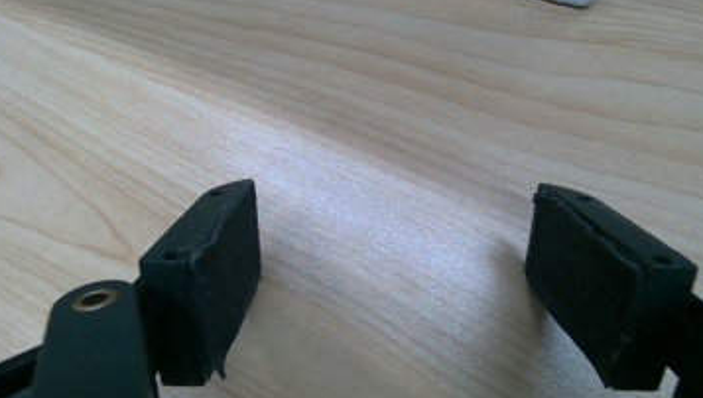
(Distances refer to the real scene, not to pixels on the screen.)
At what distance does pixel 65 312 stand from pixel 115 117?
3.35 inches

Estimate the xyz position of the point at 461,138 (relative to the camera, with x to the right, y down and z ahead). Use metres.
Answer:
(0.032, -0.018, 0.125)

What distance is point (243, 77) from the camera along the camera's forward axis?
0.448ft

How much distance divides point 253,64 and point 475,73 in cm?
7.2

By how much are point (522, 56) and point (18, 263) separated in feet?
0.52

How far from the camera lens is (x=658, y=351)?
0.06 metres

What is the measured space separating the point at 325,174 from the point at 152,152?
5.1 cm

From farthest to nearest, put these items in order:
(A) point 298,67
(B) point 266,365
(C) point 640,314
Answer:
(A) point 298,67 → (B) point 266,365 → (C) point 640,314

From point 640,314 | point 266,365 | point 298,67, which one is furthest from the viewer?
point 298,67

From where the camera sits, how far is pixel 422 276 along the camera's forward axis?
105 mm

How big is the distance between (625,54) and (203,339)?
15.3 centimetres

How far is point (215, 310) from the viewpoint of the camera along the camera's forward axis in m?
0.07

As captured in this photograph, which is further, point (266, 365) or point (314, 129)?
point (314, 129)

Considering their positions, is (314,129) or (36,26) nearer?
(314,129)

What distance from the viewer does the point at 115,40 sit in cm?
14.5

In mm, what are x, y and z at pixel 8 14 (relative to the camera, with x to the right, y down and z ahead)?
(-121, -65, 152)

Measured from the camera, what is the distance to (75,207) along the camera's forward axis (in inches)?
4.55

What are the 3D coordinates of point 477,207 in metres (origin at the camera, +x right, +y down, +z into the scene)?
(0.034, 0.002, 0.114)

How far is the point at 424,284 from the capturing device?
105mm

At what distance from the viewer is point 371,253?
10.9 centimetres

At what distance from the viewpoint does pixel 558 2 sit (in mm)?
151

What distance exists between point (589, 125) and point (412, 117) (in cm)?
5.3
